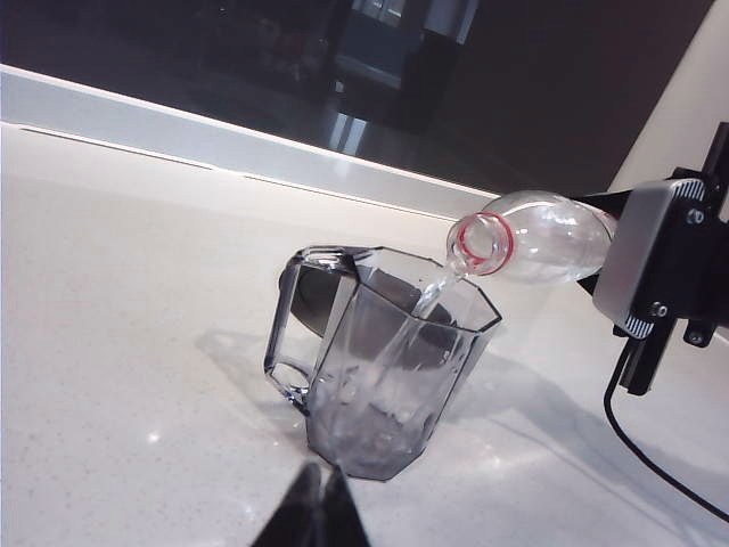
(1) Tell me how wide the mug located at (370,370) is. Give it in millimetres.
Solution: Looks like 102 millimetres.
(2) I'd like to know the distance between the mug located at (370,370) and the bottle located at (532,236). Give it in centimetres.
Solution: About 11.4 centimetres, straight-line.
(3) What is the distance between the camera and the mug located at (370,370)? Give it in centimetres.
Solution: The depth is 24.4 centimetres.
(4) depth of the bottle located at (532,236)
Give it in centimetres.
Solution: It's roughly 27.7 centimetres from the lens.
